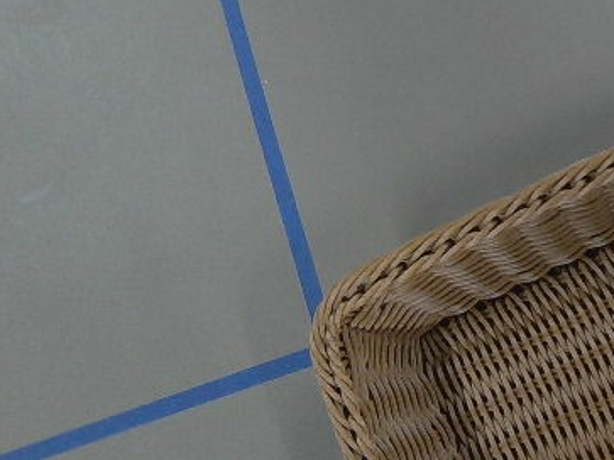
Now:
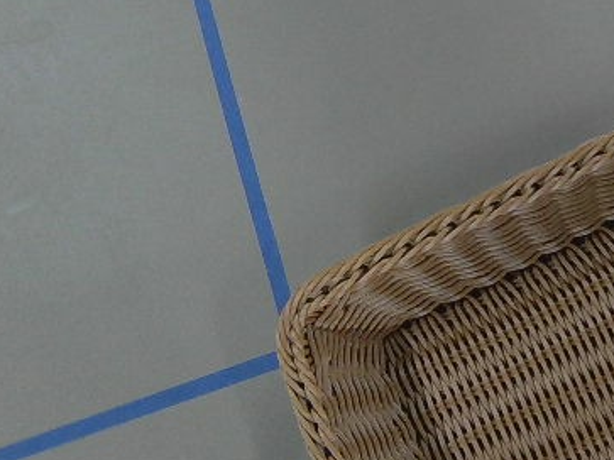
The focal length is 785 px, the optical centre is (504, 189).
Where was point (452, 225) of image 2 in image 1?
[497, 220]
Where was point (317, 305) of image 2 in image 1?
[353, 304]
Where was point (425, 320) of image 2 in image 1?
[464, 318]
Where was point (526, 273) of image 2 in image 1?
[572, 268]
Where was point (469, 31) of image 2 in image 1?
[507, 9]
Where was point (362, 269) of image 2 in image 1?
[401, 267]
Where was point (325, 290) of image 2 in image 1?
[362, 288]
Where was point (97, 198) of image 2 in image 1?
[115, 187]
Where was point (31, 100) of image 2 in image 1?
[43, 83]
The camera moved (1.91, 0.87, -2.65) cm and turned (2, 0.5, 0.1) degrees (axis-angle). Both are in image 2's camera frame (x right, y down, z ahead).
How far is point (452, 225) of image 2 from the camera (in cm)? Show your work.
In image 1: (497, 220)
Lens distortion: small
Without the rotation = (497, 220) rotated by (-2, -0.5, -0.1) degrees = (490, 248)
Disparity in x = 490 − 452 = 38 px
Pixels from centre = 490 − 504 = -14 px
Depth = (focal length × move right − pixels from centre × move ahead) ÷ disparity = (785 × 1.91 − (-14) × (-2.65)) ÷ 38 = (1499.35 − 37.1) ÷ 38 = 1462.25 ÷ 38 = 38.5 cm
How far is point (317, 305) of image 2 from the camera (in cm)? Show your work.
In image 1: (353, 304)
Lens distortion: small
Without the rotation = (353, 304) rotated by (-2, -0.5, -0.1) degrees = (345, 333)
Disparity in x = 345 − 317 = 28 px
Pixels from centre = 345 − 504 = -159 px
Depth = (focal length × move right − pixels from centre × move ahead) ÷ disparity = (785 × 1.91 − (-159) × (-2.65)) ÷ 28 = (1499.35 − 421.35) ÷ 28 = 1078 ÷ 28 = 38.5 cm
